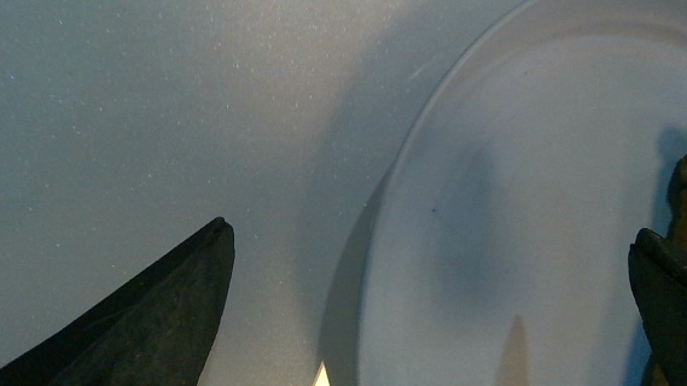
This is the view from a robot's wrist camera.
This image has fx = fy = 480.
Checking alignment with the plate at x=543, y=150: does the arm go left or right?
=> Right
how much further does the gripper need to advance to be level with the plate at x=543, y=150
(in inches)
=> 2.1 inches
